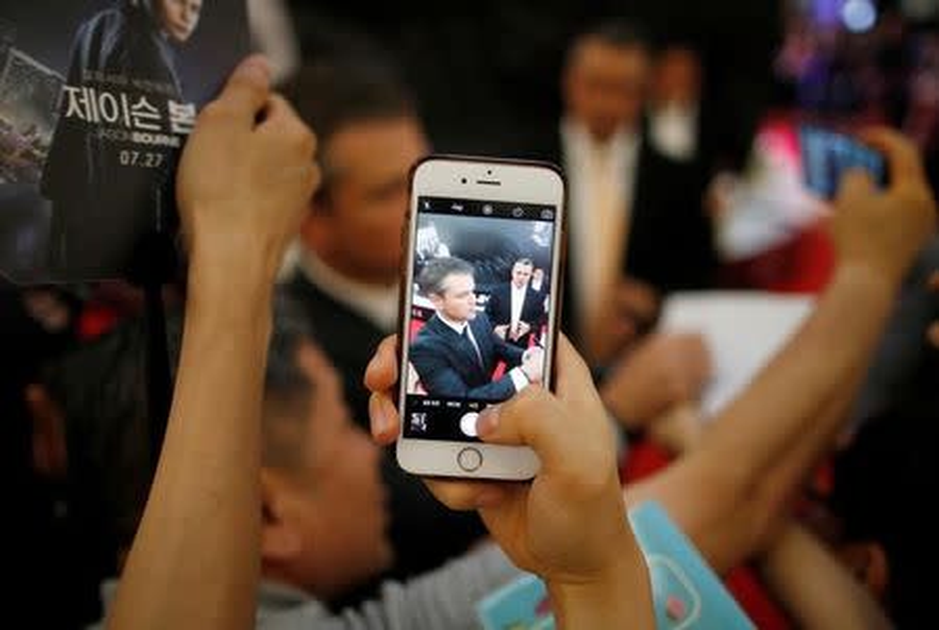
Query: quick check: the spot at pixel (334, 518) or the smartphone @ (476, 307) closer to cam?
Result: smartphone @ (476, 307)
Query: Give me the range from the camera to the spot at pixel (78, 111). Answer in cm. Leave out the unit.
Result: 62.9
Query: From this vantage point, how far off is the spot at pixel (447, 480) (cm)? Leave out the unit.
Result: 62.8
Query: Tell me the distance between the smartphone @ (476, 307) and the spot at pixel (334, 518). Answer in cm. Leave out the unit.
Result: 29.0
